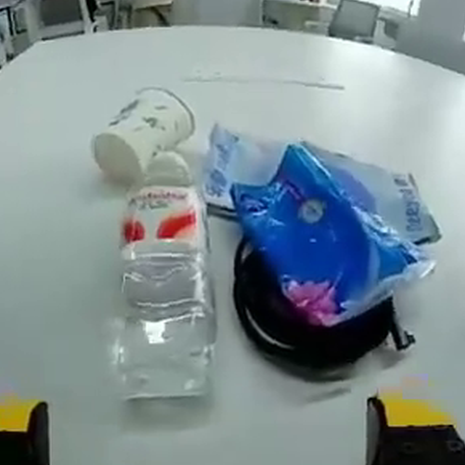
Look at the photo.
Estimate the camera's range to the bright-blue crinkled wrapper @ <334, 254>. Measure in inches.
I'd estimate 8 in.
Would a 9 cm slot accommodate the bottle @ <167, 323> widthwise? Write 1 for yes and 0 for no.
1
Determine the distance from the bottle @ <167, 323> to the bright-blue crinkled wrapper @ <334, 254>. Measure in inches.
Close to 4 in.
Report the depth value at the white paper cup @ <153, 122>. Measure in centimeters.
Close to 28 cm.
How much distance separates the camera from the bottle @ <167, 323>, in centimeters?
I'd say 17 cm.
